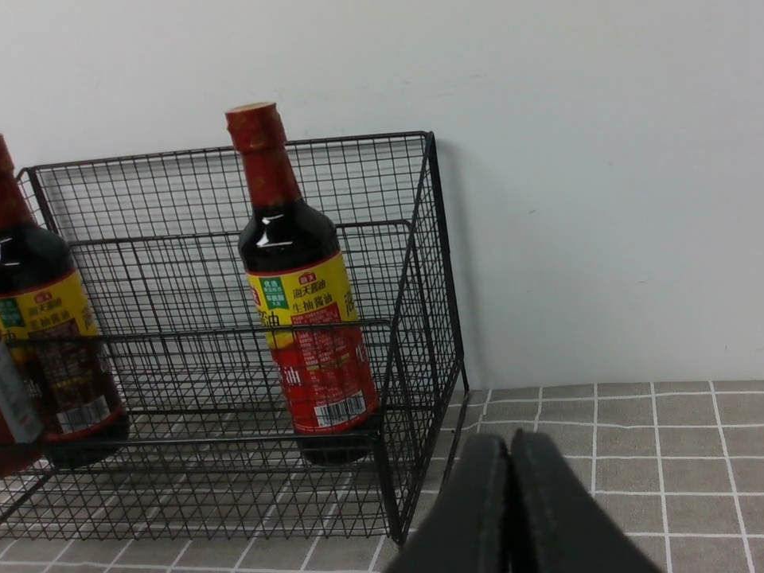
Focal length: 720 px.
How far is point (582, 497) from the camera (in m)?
0.092
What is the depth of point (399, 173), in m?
0.587
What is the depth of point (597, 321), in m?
0.623
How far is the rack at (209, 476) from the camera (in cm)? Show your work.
True size ≈ 30.9 cm
Edges: (204, 149), (216, 536)
Size in the image = √((216 − 204)² + (536 − 149)²) = 387 px
Depth = focal length × true size / size in the image = 720 × 30.9 / 387 = 57.5 cm
